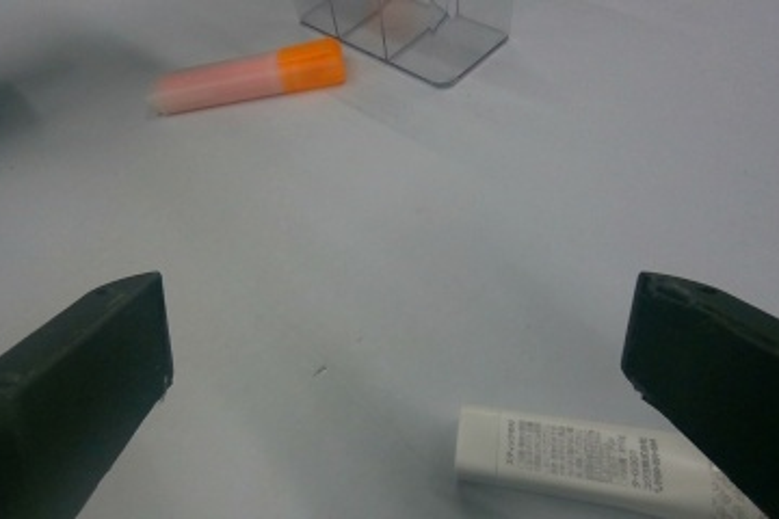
> From this photo, how wide is the orange highlighter at (x=306, y=68)? In centimeters, please. Leave out the unit.
2.3
> Depth-wise, the orange highlighter at (x=306, y=68) or the small white tube at (x=632, y=470): which comes first?
small white tube
> Next: overall length of the orange highlighter at (x=306, y=68). In centimeters, please. Leave out the unit.
11.1
> Based on this photo, what's the distance between the orange highlighter at (x=306, y=68) and the small white tube at (x=632, y=470)? In centimeters, please. Leave out the unit.
23.2
